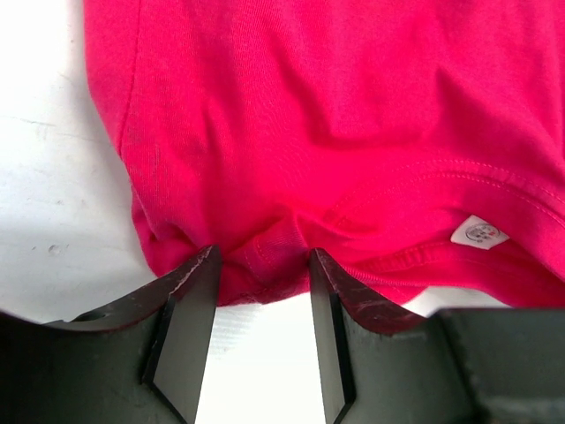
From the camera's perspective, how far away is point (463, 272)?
17.6cm

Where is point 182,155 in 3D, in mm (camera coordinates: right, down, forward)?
(-34, -22, 127)

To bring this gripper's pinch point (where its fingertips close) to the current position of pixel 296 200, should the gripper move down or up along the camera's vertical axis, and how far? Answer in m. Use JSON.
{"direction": "up", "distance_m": 0.023}

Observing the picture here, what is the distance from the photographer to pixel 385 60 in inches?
5.30

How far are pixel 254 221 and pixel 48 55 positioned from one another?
95 millimetres

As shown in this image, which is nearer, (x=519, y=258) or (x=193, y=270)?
(x=193, y=270)

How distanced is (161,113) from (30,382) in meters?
0.095

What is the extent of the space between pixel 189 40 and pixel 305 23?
40 millimetres

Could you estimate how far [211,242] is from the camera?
145mm

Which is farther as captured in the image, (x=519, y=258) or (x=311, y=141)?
(x=519, y=258)

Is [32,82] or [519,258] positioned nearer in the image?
[32,82]

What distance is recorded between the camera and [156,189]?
0.126 metres

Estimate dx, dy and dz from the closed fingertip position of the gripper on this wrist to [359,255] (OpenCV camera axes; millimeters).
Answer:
(46, 3, 17)

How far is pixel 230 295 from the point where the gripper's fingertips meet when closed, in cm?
2.5

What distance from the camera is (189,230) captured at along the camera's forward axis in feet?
0.449

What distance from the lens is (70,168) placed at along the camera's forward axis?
132 mm

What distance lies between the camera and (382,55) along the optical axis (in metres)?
0.134

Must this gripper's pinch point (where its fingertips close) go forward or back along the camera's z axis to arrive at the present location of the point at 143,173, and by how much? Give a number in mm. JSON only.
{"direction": "back", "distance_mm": 27}

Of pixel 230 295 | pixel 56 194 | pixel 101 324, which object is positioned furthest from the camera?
pixel 230 295

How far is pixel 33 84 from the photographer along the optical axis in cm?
12.1

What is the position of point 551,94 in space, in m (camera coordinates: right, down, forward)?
(0.116, -0.051, 0.145)

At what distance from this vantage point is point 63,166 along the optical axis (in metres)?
0.131

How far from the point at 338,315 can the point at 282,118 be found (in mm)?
78

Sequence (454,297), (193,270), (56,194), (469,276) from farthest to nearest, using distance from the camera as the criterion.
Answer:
(454,297) > (469,276) > (56,194) > (193,270)

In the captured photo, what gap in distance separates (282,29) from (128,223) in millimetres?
96

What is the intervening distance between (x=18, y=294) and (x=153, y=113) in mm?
93

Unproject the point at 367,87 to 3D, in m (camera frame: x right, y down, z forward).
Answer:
(0.036, -0.050, 0.135)
